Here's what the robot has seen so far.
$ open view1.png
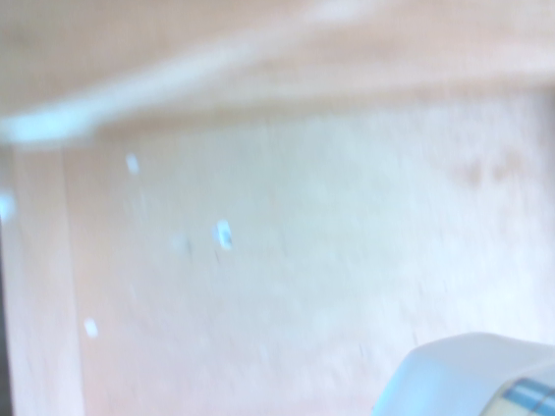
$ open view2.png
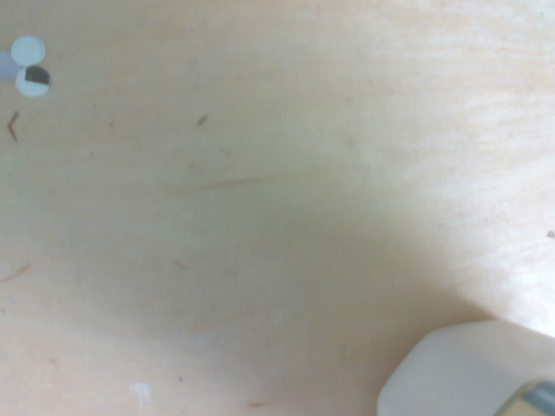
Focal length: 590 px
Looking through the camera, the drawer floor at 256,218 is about 16.6cm away.
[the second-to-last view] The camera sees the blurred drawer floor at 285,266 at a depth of 44.2cm.
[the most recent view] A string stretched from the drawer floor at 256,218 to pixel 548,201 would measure 8.3cm.
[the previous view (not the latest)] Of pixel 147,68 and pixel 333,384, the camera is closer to pixel 147,68.
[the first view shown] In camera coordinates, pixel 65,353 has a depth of 40.3cm.
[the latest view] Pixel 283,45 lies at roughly 16.2cm from the camera.
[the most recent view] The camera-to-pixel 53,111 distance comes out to 16.0cm.
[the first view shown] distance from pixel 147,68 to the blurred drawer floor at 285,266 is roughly 22.2cm
